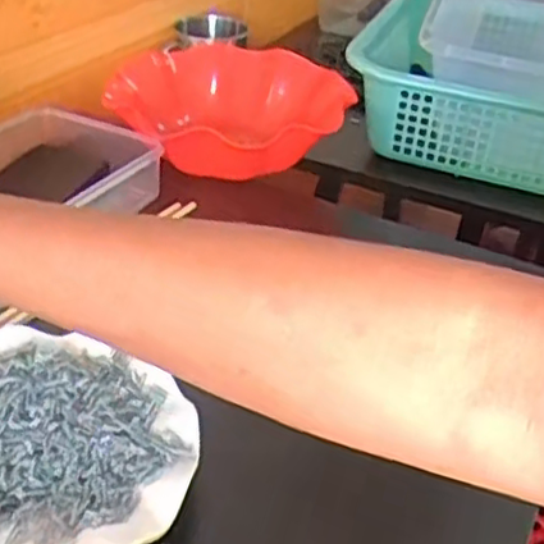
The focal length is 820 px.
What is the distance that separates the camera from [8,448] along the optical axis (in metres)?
0.43

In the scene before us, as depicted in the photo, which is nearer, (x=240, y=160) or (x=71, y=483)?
(x=71, y=483)

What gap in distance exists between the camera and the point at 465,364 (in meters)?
0.29

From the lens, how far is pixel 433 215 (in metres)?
0.76

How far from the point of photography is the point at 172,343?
1.043 feet

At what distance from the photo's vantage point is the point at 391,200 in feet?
2.55

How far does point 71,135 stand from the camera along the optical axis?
29.12 inches

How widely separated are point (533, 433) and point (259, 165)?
0.47m

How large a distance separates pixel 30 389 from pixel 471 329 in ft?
0.89

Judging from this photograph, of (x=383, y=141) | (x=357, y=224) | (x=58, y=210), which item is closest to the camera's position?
(x=58, y=210)

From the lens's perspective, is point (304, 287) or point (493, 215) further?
point (493, 215)

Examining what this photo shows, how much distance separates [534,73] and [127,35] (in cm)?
49.0

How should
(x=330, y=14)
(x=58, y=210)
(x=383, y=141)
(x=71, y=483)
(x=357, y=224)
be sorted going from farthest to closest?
(x=330, y=14) → (x=383, y=141) → (x=357, y=224) → (x=71, y=483) → (x=58, y=210)

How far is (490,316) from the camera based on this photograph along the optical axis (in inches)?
11.53

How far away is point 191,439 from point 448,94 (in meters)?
0.41

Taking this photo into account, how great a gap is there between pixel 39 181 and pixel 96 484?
0.46 metres

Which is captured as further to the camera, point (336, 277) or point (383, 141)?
point (383, 141)

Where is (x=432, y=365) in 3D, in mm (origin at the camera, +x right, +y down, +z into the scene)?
(56, 33, 296)

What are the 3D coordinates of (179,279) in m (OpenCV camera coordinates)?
(-0.035, 0.003, 0.310)

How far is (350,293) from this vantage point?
0.30m

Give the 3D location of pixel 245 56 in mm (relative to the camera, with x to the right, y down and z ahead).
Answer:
(-28, -229, 864)

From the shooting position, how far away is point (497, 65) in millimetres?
674
